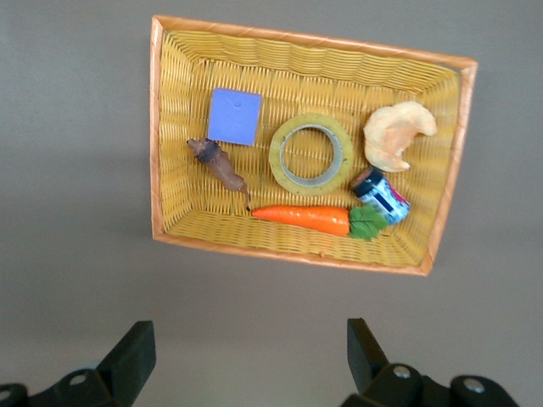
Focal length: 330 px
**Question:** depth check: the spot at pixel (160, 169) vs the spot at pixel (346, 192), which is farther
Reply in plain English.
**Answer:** For the spot at pixel (160, 169) versus the spot at pixel (346, 192), the deeper object is the spot at pixel (346, 192).

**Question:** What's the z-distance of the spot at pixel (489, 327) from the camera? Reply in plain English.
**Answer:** The distance between the camera and the spot at pixel (489, 327) comes out to 53.0 centimetres.

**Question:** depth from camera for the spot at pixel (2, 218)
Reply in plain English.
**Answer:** The depth at the spot at pixel (2, 218) is 50.7 centimetres.

